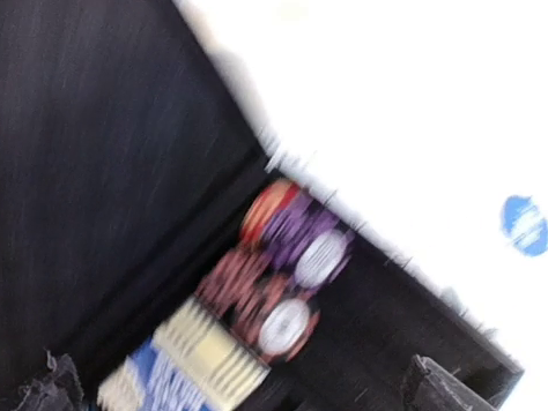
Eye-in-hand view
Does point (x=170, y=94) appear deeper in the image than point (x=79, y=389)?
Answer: yep
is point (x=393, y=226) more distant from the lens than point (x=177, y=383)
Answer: yep
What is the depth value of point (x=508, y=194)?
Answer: approx. 258 mm
